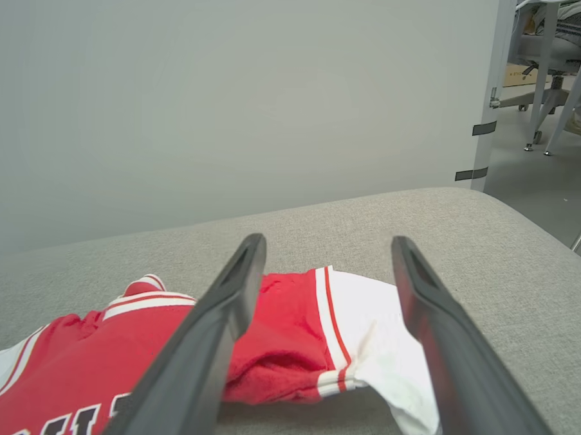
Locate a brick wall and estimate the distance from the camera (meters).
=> No brick wall in view, so I can't say.
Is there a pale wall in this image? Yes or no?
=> Yes
